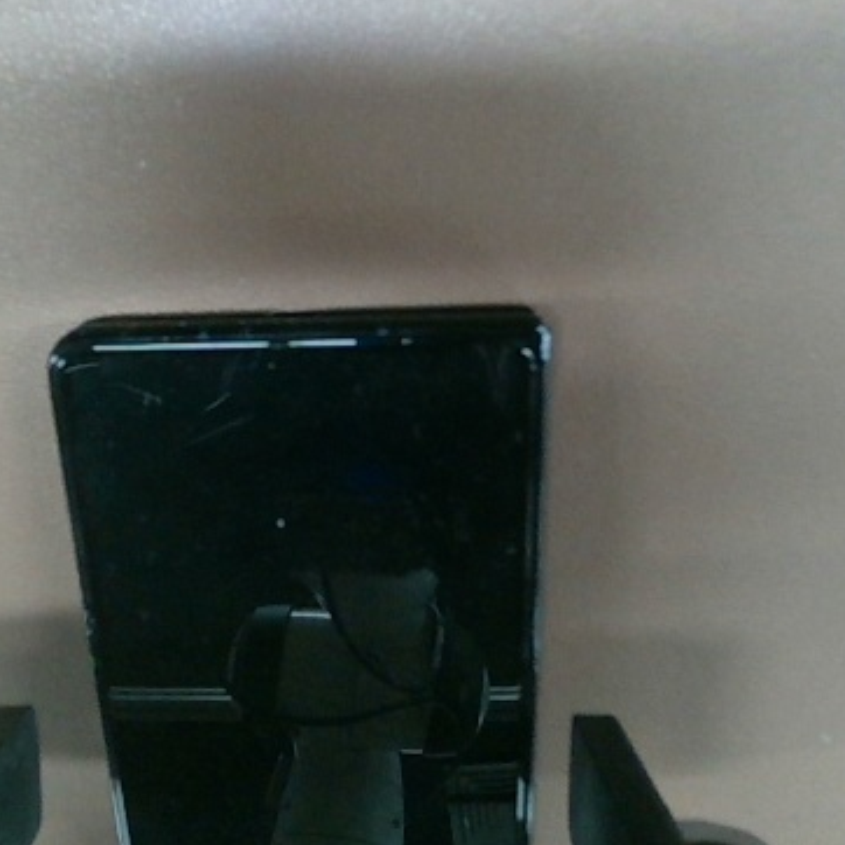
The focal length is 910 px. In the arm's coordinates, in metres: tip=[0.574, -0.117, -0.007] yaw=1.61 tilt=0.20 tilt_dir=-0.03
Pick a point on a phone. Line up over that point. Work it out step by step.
Phone: at (309, 589)
Where the gripper would land: (312, 733)
Gap right in the picture ≈ 0.001 m
Gap up in the picture ≈ 0.038 m
Picture right, in the arm's axes = (cos(yaw), sin(yaw)) = (cos(1.61), sin(1.61)) = (-0.039, 0.999)
Picture up, in the arm's axes = (-sin(yaw), cos(yaw)) = (-0.999, -0.039)
Move = gap right × picture right + gap up × picture up = 0.001 × (-0.039, 0.999) + 0.038 × (-0.999, -0.039) = (-0.038, 0.000) m
Target = tip + move = (0.574, -0.117) + (-0.038, 0.000) = (0.536, -0.117) m
Distance to move = √((-0.038)² + 0.000²) = 0.038 m
Lined up already (within 0.02 m)? 0.038 ≥ 0.02, so no
